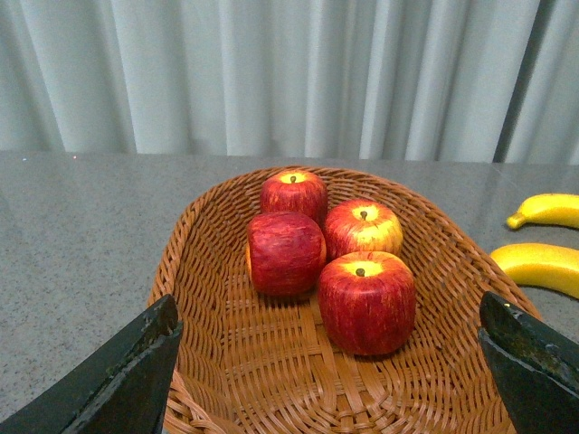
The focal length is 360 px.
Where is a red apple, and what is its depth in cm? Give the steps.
Pixel: (292, 190)
Opposite edges: (263, 186), (327, 202)
Size in pixels = sqrt((327 - 263)**2 + (202 - 186)**2) = 66 px
Physical size ~ 6.4 cm
Depth = focal length * physical size / size in pixels = 360 * 6.4 / 66 = 34.9 cm
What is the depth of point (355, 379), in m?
0.24
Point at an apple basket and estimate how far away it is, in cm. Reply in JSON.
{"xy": [260, 368], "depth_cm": 24.5}
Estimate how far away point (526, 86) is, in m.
0.59
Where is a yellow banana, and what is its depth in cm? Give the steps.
Pixel: (549, 208)
Opposite edges: (542, 194), (543, 223)
Size in pixels = sqrt((543 - 542)**2 + (223 - 194)**2) = 29 px
Physical size ~ 3.6 cm
Depth = focal length * physical size / size in pixels = 360 * 3.6 / 29 = 44.7 cm
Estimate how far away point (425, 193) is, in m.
0.53
